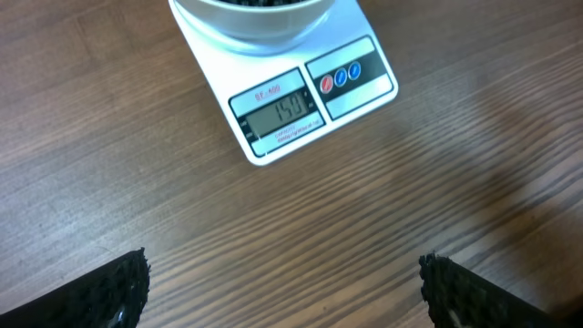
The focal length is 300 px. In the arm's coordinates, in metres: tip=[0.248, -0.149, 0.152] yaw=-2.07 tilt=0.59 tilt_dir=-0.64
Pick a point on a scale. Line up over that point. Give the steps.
Scale: pixel (296, 86)
Going straight down, the gripper lands at: (273, 228)
Gap right in the picture ≈ 0.016 m
Gap up in the picture ≈ 0.121 m
Picture right, in the arm's axes = (cos(yaw), sin(yaw)) = (cos(-2.07), sin(-2.07)) = (-0.479, -0.878)
Picture up, in the arm's axes = (-sin(yaw), cos(yaw)) = (0.878, -0.479)
Move = gap right × picture right + gap up × picture up = 0.016 × (-0.479, -0.878) + 0.121 × (0.878, -0.479) = (0.099, -0.072) m
Goal = tip + move = (0.248, -0.149) + (0.099, -0.072) = (0.347, -0.221) m
Length of the move = √(0.099² + (-0.072)²) = 0.122 m
Lined up before the move (within 0.02 m)? 0.122 ≥ 0.02, so no
